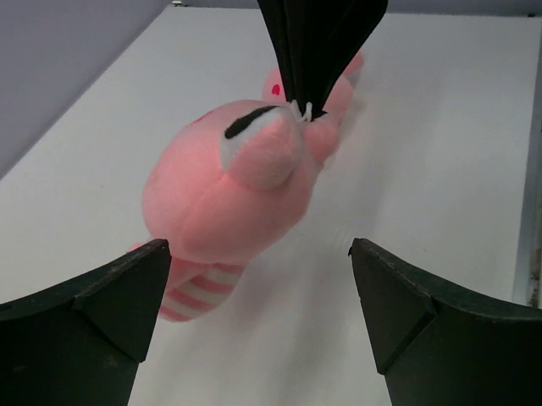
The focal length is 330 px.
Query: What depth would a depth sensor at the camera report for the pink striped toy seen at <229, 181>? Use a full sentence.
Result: Measured from the camera, the pink striped toy seen at <229, 181> is 5.9 inches away.
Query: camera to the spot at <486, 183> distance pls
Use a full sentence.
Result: The picture puts the spot at <486, 183> at a depth of 14.0 inches.
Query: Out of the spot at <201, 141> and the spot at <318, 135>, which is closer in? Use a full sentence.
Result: Between the spot at <201, 141> and the spot at <318, 135>, the one closer to the camera is the spot at <201, 141>.
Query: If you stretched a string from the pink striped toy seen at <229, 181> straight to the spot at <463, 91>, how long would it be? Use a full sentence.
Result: Measured point to point, the pink striped toy seen at <229, 181> and the spot at <463, 91> are 16.2 inches apart.
